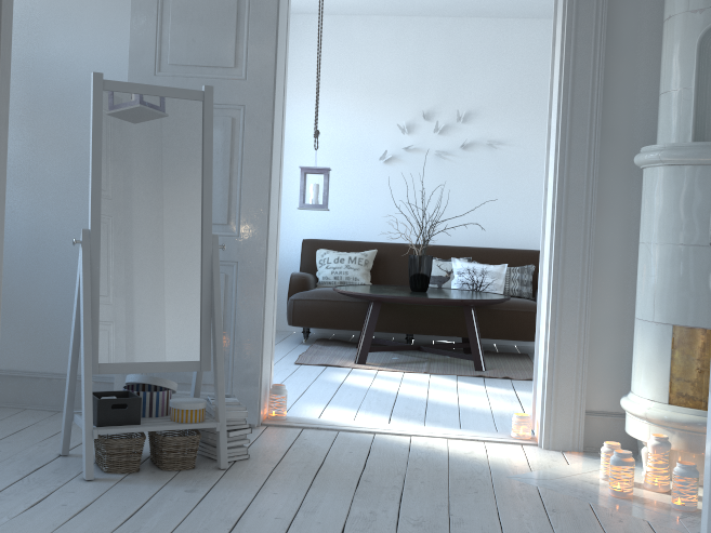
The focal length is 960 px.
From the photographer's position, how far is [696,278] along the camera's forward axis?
3.75 meters

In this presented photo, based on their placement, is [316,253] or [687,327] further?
[316,253]

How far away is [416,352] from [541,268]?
9.66ft

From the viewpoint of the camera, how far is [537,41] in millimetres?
8231

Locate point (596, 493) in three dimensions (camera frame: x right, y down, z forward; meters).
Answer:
(0.90, 0.85, 3.64)

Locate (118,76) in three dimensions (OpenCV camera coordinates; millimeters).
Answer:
(-1131, -909, 4523)

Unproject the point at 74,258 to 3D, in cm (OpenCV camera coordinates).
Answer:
(-136, -4, 457)

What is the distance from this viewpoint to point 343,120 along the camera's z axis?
8.41 metres

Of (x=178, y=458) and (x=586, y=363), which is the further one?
(x=586, y=363)

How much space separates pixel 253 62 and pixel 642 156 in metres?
1.75

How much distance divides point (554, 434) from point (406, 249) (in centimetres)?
395

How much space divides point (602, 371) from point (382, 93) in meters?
4.55

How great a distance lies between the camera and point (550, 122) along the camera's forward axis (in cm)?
460

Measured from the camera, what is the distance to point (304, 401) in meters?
5.18

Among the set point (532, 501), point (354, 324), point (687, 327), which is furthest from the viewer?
point (354, 324)

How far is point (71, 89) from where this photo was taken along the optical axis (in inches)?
179

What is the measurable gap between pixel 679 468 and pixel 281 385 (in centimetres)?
191

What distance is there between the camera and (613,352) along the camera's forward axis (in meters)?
4.36

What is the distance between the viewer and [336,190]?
844 centimetres

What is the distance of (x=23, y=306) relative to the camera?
461 centimetres

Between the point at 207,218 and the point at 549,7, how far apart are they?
4945 mm

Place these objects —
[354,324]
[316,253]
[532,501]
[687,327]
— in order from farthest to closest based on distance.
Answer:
[316,253], [354,324], [687,327], [532,501]

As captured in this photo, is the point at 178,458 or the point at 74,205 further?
the point at 74,205
